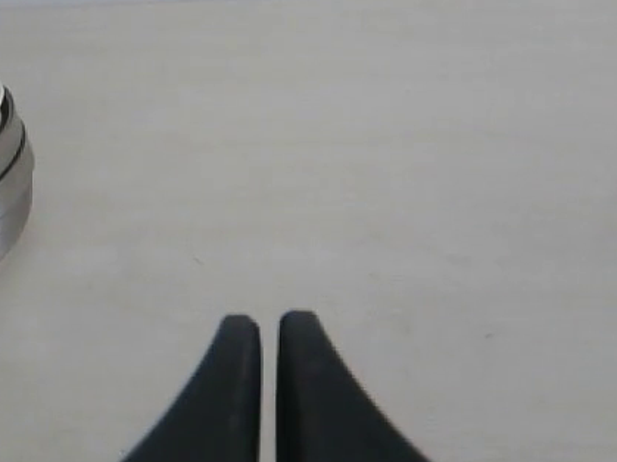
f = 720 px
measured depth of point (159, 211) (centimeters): 42.6
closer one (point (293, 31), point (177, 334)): point (177, 334)
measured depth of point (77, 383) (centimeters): 33.5
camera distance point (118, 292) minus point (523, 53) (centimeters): -16.0
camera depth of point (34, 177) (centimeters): 46.0
